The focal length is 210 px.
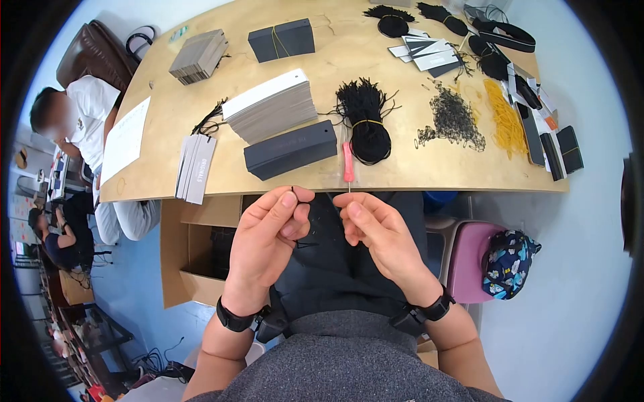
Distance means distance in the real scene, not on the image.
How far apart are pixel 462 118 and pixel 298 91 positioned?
310mm

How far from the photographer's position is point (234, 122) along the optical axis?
0.253 metres

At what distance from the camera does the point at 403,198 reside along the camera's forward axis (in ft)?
1.557

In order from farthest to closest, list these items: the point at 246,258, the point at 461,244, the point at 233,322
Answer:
the point at 461,244 → the point at 233,322 → the point at 246,258

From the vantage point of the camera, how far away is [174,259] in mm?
620

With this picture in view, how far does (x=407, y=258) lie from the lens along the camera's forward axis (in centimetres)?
22.0

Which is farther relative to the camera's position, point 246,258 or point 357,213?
point 357,213

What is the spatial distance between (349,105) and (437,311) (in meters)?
0.348

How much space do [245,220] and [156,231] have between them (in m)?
0.866

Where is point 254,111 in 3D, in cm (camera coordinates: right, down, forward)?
(-9.6, -13.0, 25.3)

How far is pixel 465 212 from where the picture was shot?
0.888m

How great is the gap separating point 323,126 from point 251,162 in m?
0.107

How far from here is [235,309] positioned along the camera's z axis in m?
0.217

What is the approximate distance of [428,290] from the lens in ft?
0.760

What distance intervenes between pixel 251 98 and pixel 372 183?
0.215 meters

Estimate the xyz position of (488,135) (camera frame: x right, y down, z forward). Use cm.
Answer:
(33.5, -14.2, 29.9)

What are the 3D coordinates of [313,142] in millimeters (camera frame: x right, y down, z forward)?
(-13, -80, 253)

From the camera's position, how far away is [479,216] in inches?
32.95

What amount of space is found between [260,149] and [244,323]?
23.6cm

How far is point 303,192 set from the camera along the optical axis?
206 mm

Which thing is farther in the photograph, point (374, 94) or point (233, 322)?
point (374, 94)

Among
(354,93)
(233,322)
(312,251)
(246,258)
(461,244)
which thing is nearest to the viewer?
(246,258)

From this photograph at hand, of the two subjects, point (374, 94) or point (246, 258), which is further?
point (374, 94)
